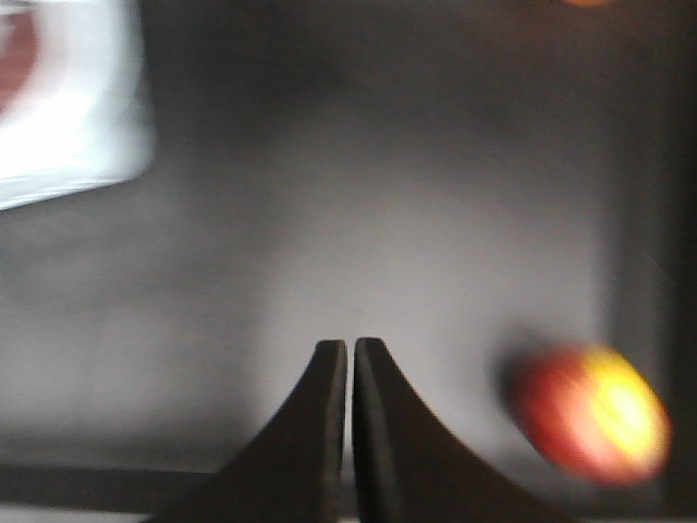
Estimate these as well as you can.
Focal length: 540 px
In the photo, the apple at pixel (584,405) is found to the right of the gripper.
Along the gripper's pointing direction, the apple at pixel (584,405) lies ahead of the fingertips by 0.144 metres.
